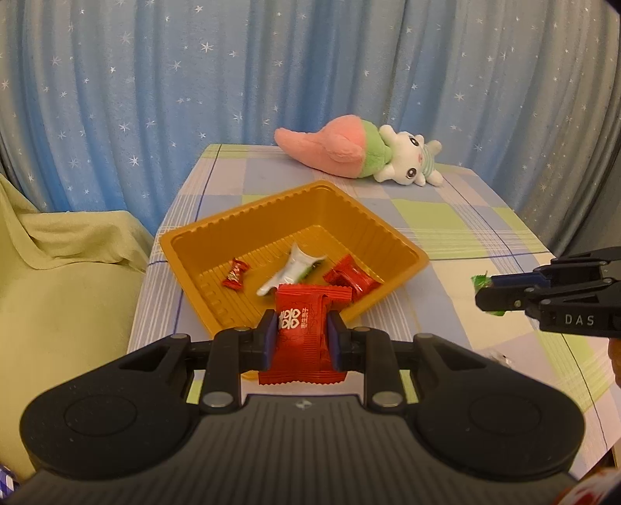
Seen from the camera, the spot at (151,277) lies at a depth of 14.2 in.
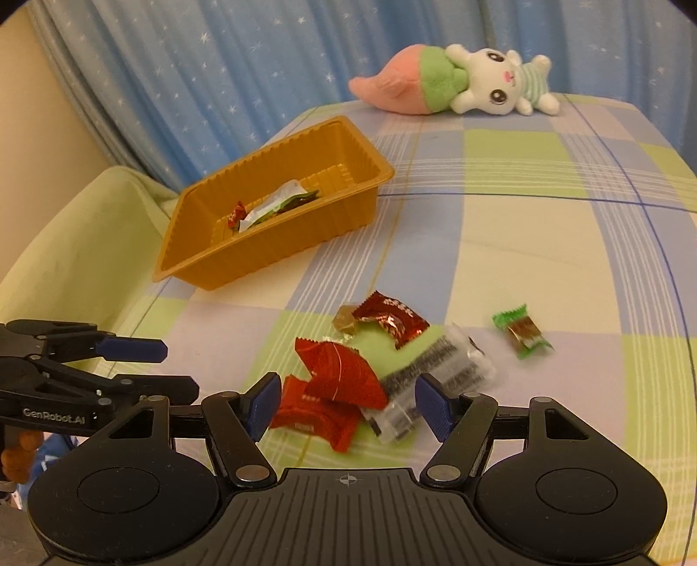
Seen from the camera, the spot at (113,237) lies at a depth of 39.7 in.
